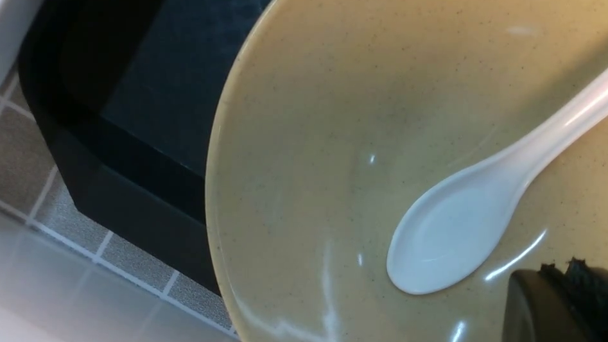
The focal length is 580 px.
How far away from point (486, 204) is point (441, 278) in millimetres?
39

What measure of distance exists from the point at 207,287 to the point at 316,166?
3.81 inches

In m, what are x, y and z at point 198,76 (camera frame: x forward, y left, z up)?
(0.285, 0.051, 0.046)

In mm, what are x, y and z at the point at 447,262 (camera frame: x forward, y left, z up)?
(262, -66, -42)

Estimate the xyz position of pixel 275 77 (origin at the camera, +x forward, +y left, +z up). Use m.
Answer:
(0.212, 0.010, 0.034)

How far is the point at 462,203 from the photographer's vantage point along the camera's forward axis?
0.259 metres

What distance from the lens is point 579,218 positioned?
0.251m

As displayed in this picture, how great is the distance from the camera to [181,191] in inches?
10.84

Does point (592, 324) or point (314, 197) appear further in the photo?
point (314, 197)

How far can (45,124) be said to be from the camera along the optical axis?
0.911 feet

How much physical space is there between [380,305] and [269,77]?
4.42 inches

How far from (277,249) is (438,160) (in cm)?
8.4

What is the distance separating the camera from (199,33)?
11.14 inches

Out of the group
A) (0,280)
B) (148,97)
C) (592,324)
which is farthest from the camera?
(148,97)

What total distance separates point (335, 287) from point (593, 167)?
0.403ft

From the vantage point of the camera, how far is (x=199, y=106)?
0.286m

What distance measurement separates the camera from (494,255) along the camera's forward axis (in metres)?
0.264

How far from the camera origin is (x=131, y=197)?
275 millimetres

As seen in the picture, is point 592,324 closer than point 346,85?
Yes

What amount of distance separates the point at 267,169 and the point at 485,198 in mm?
102

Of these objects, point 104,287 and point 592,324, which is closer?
point 592,324

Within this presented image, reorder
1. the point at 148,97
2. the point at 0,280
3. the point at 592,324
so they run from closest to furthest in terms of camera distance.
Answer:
the point at 592,324 < the point at 0,280 < the point at 148,97

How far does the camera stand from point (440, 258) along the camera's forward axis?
0.262 meters
